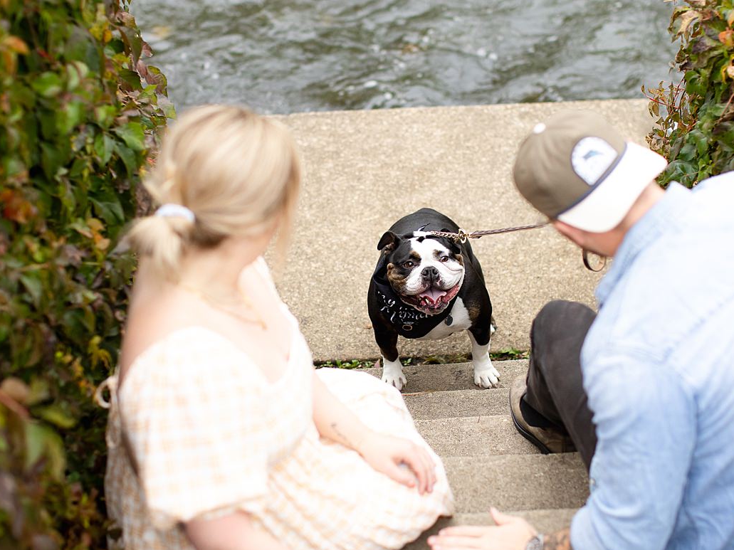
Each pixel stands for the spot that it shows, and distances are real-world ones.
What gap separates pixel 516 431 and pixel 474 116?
9.21 ft

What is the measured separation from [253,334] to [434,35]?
6201 mm

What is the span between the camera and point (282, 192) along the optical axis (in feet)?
6.97

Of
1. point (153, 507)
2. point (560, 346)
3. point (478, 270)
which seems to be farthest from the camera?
point (478, 270)

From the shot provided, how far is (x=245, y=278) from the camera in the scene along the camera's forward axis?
2.52m

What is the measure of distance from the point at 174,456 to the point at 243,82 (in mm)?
6131

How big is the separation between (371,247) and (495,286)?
0.69 m

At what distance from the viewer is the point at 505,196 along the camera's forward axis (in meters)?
5.34

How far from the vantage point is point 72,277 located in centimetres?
249

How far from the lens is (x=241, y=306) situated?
230 centimetres

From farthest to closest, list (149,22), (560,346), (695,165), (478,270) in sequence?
(149,22) → (478,270) → (695,165) → (560,346)

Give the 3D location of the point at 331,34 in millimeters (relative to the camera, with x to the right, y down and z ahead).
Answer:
(-302, -2043, 8154)

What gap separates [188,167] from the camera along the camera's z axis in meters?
2.07

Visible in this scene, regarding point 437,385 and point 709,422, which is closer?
point 709,422

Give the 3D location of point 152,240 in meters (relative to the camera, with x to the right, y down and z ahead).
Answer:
(-0.45, -0.07, 2.03)

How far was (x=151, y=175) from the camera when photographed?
221 centimetres

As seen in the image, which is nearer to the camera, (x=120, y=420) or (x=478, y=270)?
(x=120, y=420)

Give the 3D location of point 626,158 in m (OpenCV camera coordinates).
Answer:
(0.63, -0.28, 2.32)

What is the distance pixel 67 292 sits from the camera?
2.40 m

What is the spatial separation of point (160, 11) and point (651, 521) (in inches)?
287

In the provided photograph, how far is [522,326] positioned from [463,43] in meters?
3.85

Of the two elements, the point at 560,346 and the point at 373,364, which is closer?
the point at 560,346

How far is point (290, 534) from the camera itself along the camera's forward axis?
7.89 feet
